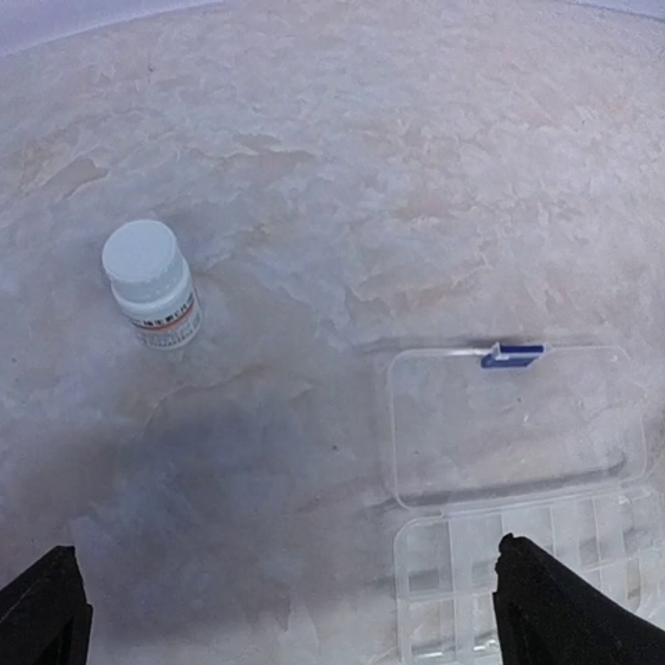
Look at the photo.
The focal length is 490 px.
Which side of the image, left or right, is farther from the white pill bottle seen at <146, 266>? right
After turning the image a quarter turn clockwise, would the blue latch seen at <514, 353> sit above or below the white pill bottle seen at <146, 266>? below
